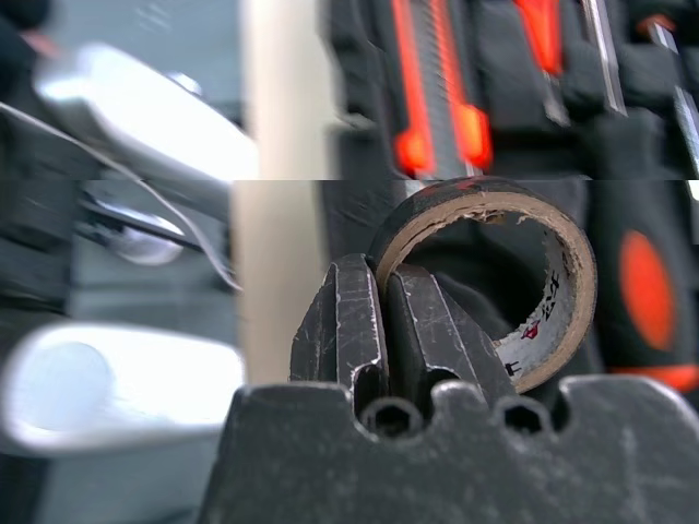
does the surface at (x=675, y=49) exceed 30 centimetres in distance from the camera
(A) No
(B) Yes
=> A
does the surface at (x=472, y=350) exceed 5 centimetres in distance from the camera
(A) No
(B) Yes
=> B
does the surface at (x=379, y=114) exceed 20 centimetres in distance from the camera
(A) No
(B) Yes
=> A
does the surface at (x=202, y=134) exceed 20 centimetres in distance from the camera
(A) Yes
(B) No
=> A
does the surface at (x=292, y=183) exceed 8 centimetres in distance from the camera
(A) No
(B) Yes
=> B
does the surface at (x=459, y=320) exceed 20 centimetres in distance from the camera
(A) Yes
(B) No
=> B
